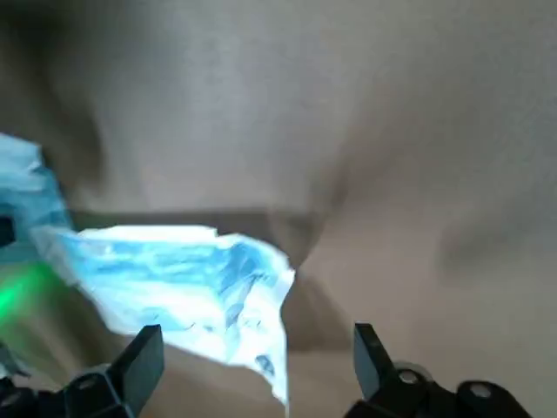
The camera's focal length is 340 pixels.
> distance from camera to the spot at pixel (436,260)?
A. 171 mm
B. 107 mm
A. 171 mm
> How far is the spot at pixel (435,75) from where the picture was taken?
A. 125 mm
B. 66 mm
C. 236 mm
A. 125 mm
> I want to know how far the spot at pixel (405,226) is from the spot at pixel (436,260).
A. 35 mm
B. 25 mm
B. 25 mm
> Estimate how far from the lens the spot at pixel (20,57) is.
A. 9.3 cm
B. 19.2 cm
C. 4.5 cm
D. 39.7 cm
B. 19.2 cm
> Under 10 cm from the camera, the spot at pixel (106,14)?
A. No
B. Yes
A. No
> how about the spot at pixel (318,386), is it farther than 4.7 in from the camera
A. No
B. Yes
B. Yes
